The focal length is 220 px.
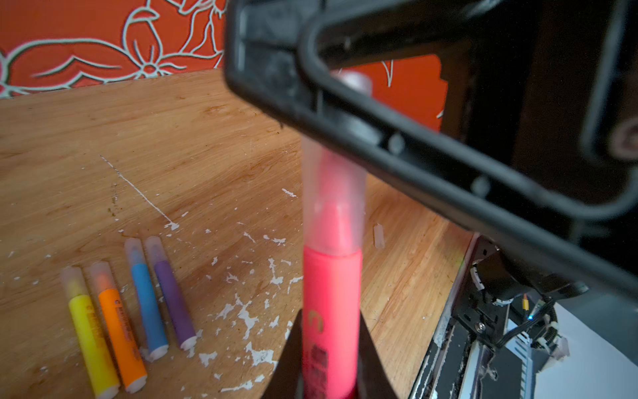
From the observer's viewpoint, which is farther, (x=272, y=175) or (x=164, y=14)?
(x=164, y=14)

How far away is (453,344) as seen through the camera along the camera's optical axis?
30.8 centimetres

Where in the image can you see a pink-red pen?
(332,303)

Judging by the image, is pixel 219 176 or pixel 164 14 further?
pixel 164 14

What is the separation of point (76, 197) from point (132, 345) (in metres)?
0.212

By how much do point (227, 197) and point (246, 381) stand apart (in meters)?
0.229

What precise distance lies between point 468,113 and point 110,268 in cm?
35.7

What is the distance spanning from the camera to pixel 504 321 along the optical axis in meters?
0.341

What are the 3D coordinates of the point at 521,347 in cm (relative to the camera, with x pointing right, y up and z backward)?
(28.7, -21.4, -32.8)

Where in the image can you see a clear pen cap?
(333, 200)

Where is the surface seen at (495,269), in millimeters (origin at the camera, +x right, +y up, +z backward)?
(259, -111, -340)

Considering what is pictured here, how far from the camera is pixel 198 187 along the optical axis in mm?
357

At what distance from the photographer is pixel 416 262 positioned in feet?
1.225

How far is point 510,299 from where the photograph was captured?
350 mm

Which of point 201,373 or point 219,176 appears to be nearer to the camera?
point 201,373

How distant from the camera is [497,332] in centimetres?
32.6

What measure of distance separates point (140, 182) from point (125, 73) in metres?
0.317

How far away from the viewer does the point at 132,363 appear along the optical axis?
0.207m

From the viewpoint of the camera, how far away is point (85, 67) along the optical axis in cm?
43.9
